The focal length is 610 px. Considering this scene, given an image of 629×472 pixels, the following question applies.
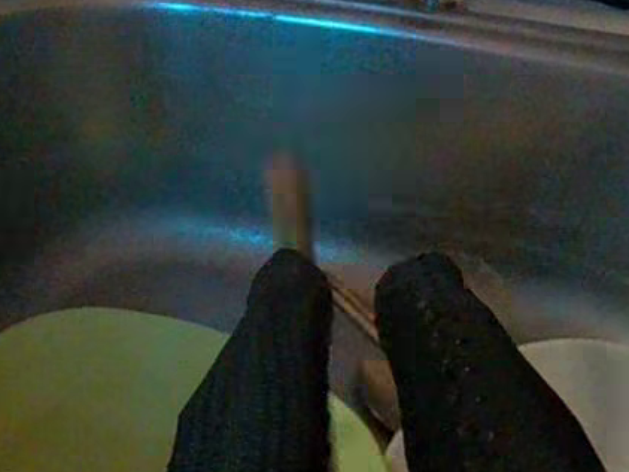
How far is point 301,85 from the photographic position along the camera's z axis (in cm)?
34.9

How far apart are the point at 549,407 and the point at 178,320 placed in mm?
311

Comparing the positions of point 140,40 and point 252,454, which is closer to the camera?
point 252,454

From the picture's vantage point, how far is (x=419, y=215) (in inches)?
15.08

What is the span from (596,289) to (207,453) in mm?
353

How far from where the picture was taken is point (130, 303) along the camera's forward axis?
372 mm

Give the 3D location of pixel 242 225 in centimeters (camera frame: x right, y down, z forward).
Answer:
(-4.9, -0.7, 40.5)

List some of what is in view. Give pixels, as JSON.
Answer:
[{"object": "thin wooden stick", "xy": [286, 203]}]

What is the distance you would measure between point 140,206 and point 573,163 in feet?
0.878

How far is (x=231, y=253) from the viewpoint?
15.92 inches

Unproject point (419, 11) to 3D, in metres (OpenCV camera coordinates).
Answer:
(0.060, -0.130, 0.341)

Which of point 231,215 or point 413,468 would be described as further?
point 231,215

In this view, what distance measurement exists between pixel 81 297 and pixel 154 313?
4.6 centimetres

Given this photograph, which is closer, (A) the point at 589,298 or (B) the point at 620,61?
(B) the point at 620,61

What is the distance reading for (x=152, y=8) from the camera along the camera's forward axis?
0.334m

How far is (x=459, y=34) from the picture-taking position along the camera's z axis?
1.076ft

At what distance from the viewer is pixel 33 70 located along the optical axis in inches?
12.50

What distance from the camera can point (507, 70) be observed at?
1.061 feet
